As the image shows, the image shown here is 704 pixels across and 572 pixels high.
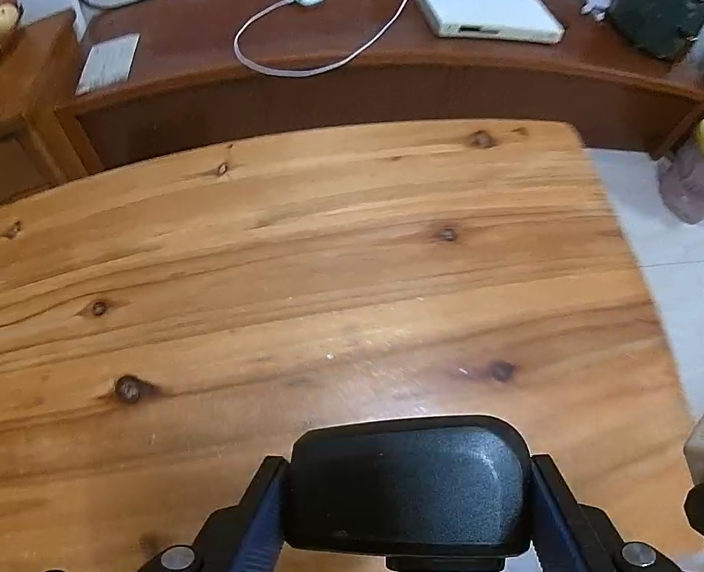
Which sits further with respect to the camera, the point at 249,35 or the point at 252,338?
the point at 249,35

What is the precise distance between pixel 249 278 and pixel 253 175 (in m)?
0.090

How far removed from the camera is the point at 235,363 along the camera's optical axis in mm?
291

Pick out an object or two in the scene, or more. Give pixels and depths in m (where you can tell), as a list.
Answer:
- wooden table (251, 294): 0.312 m
- white cable (312, 72)
- black plug adapter (408, 484): 0.087 m
- dark wooden sideboard (371, 68): 0.882 m
- dark green box (659, 4): 0.856 m
- white box (485, 13): 0.890 m

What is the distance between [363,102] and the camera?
981 millimetres

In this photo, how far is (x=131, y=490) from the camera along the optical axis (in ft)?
0.825

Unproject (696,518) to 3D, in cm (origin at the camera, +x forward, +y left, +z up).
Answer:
(10.1, -10.7, -7.0)

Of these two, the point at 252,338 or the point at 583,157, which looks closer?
the point at 252,338

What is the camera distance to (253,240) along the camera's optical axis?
33.0 cm

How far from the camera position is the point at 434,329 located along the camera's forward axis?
30.9 cm

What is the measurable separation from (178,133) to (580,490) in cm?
100.0

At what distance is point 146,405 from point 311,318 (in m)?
0.125

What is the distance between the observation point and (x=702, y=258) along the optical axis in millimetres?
1144

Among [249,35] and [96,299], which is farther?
[249,35]

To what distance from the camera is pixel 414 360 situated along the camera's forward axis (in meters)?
0.299

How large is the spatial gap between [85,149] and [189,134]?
249 millimetres

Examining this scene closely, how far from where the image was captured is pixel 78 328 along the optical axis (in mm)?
295

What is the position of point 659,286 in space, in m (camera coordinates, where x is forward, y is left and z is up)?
(1.085, -0.849, 0.024)
